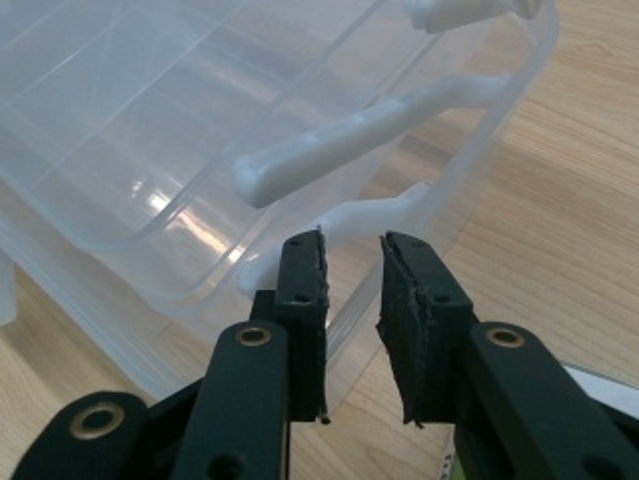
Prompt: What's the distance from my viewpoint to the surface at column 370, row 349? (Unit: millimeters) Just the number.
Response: 201

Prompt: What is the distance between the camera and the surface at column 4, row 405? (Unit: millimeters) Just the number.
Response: 208

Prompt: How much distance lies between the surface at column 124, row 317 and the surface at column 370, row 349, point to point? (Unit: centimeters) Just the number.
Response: 12.7

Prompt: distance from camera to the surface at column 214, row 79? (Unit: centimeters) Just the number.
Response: 28.7

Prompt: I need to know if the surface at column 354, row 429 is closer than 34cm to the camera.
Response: Yes.

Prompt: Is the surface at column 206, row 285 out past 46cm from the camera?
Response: No.

